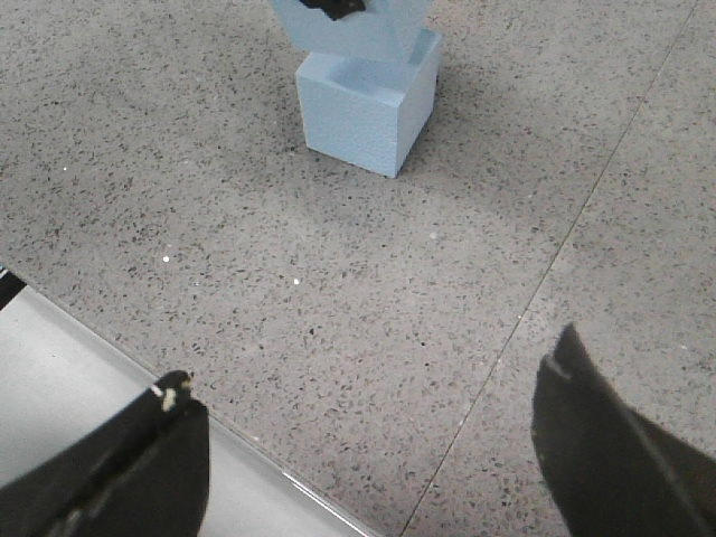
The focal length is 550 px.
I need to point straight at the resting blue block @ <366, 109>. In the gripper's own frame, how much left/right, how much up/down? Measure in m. right 0.002 m, up 0.042 m
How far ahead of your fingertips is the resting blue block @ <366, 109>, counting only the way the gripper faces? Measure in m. 0.196 m
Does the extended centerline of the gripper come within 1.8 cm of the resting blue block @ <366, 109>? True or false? false
